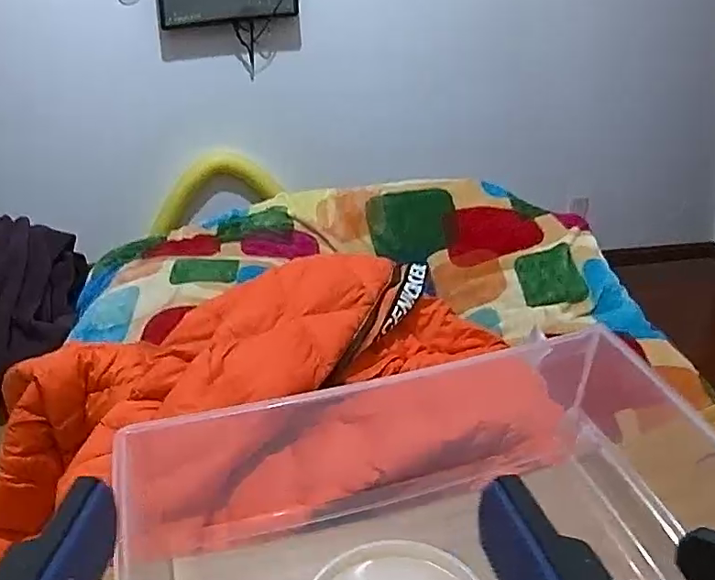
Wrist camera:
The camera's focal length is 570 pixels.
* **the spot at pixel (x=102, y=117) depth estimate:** 1539 mm
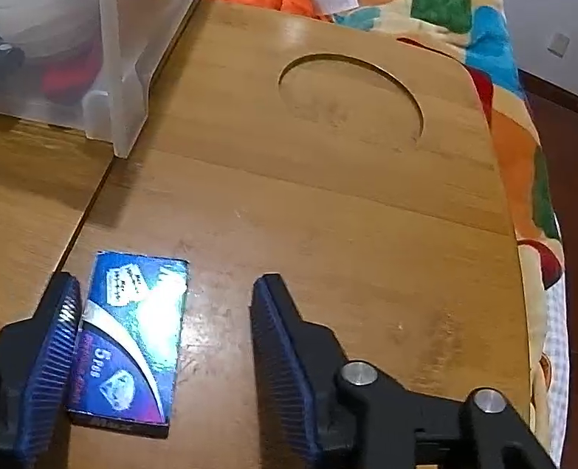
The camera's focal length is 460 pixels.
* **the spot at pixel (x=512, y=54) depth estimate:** 581 mm
